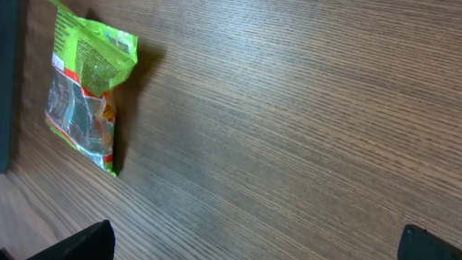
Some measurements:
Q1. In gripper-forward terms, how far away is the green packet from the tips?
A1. about 23 cm

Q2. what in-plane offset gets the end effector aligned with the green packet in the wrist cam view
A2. 16 cm to the left, 2 cm up

